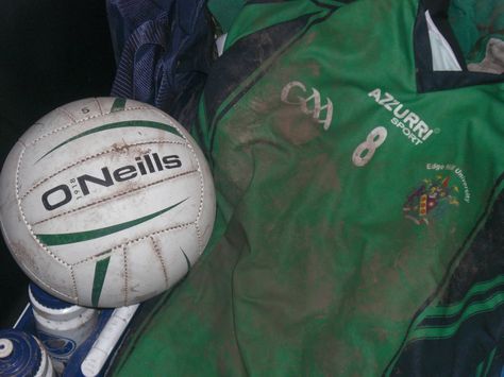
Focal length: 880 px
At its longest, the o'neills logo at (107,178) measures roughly 14 cm.
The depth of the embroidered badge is 95 cm.
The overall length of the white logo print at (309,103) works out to 7 cm.
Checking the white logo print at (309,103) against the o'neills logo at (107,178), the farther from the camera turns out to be the white logo print.
